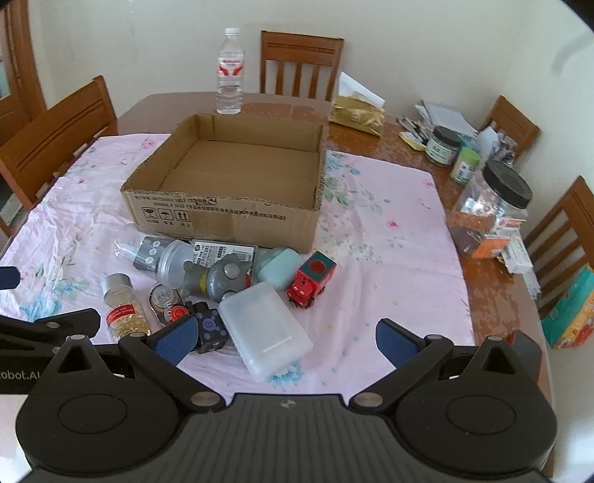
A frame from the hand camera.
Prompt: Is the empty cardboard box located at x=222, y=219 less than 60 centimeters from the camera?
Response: yep

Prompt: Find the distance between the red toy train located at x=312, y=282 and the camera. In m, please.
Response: approximately 0.279 meters

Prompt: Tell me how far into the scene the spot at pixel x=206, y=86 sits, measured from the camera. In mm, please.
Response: approximately 1243 millimeters

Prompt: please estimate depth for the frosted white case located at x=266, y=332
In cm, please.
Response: approximately 25.2 centimeters

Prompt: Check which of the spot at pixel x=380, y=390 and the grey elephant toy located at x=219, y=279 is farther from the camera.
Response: the grey elephant toy located at x=219, y=279

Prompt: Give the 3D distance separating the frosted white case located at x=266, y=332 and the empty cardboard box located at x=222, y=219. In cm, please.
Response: approximately 14.3 centimeters

